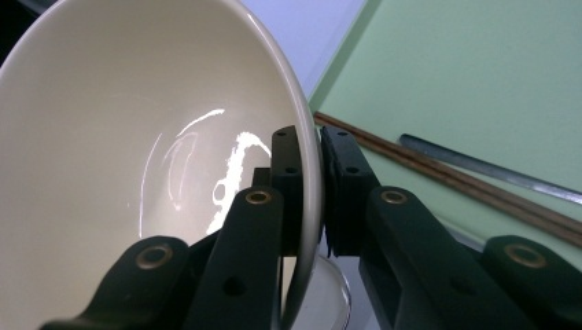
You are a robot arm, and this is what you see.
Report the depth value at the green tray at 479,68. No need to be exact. roughly 20cm
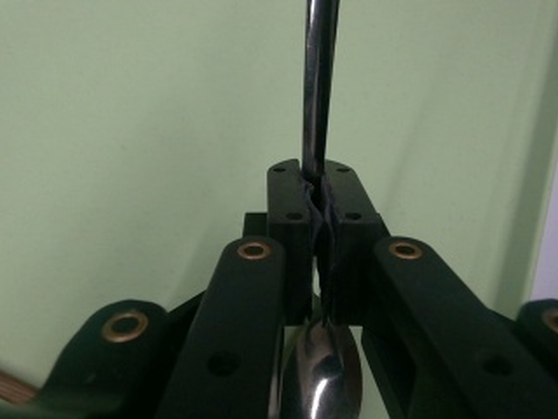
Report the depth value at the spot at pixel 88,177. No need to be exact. roughly 15cm
